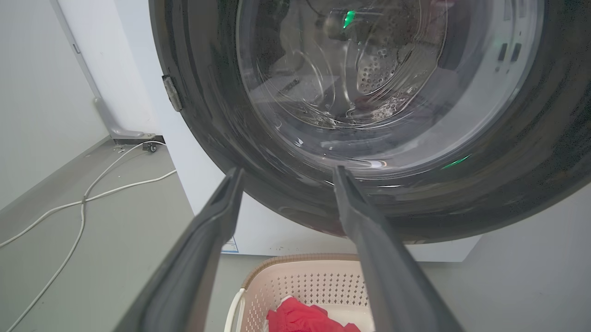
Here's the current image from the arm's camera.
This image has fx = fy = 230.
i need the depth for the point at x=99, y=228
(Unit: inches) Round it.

27 inches.

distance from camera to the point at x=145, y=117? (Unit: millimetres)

1039 millimetres.

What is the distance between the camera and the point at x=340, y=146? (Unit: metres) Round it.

0.38 metres.

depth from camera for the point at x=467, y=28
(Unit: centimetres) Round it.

27 centimetres.

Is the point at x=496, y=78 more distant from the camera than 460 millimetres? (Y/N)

N.

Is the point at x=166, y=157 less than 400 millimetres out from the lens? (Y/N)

N.

